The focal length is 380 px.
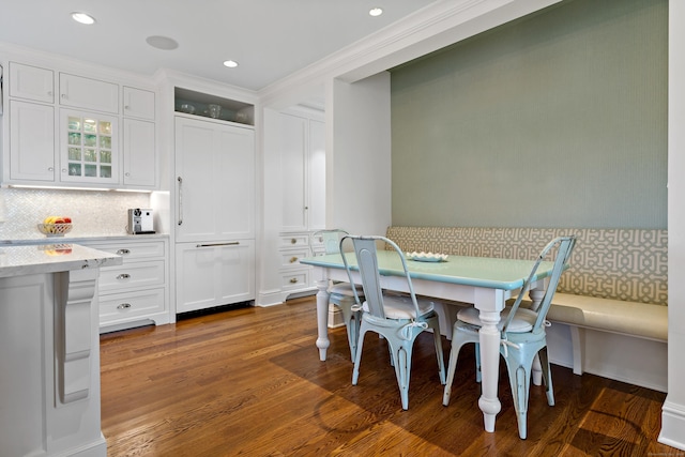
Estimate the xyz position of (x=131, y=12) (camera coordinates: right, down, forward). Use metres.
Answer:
(-1.46, -1.49, 2.65)

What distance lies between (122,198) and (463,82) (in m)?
3.56

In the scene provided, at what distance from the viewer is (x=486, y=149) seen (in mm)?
3332

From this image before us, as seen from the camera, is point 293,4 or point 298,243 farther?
point 298,243

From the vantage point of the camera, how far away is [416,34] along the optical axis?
9.32 feet

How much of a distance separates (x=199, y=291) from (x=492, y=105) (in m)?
3.35

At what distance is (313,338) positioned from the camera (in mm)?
3230

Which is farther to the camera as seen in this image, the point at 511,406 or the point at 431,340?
the point at 431,340

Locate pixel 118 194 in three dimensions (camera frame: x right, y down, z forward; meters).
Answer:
(-2.30, -0.35, 3.93)

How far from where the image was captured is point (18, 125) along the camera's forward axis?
10.3 ft

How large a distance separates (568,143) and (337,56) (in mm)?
2033

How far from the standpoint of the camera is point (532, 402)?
2.11 meters

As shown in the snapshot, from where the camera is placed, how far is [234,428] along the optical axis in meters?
1.87

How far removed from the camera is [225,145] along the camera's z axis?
4.18 metres

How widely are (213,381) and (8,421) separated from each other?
1.13 meters

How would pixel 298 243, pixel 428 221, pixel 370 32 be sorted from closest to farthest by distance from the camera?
pixel 370 32 → pixel 428 221 → pixel 298 243

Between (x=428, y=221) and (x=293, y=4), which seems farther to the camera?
(x=428, y=221)

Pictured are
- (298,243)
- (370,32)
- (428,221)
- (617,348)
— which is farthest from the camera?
(298,243)

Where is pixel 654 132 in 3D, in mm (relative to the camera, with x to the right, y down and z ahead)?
(2003, -618, 2459)

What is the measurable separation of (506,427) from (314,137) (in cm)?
393

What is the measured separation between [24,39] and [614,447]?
4.61 metres

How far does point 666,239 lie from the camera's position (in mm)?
2338

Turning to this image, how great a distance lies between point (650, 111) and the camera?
247cm
